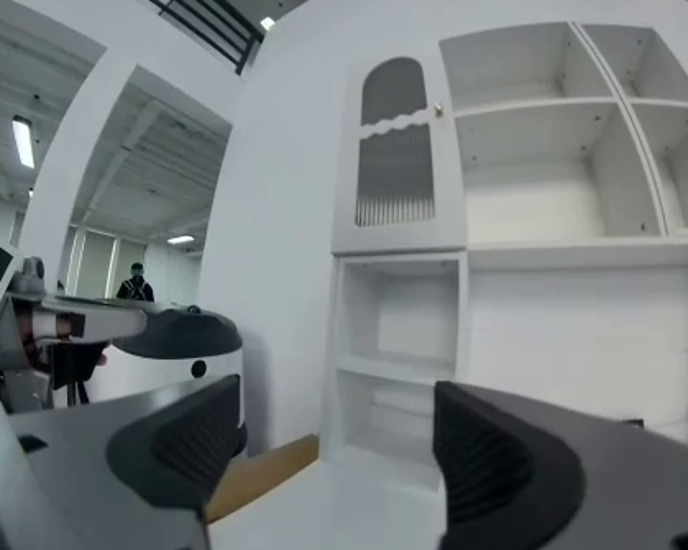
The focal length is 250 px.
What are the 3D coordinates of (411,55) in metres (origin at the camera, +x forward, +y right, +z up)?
(0.544, 0.199, 0.626)

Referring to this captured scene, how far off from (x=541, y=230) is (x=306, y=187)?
2.863ft

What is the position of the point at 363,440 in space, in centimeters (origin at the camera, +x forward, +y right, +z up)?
(61.9, 5.6, -46.0)

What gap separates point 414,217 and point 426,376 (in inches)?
12.47

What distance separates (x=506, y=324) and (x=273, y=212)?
3.315ft

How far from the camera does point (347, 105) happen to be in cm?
62.7

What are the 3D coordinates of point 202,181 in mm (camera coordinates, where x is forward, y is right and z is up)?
(2674, -1754, 1150)

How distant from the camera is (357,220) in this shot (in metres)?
0.553

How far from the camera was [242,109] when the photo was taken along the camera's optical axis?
1493mm

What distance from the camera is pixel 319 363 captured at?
858 millimetres

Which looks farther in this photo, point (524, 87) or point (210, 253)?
point (210, 253)

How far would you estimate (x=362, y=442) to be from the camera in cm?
61.2

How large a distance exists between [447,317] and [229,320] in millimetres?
732

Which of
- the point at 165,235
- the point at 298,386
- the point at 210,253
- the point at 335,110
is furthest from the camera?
the point at 165,235

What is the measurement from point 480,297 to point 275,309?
763 millimetres

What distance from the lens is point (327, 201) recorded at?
94.4cm

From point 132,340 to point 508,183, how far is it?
1.118 metres

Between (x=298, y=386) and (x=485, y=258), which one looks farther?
(x=298, y=386)

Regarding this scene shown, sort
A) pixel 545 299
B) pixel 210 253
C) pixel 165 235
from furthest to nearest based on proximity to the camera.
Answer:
pixel 165 235, pixel 210 253, pixel 545 299

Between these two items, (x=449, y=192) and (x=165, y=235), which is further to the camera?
(x=165, y=235)

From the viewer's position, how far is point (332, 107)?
102.3 centimetres

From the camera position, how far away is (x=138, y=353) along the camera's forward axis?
50.2 centimetres

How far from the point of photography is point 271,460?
596mm
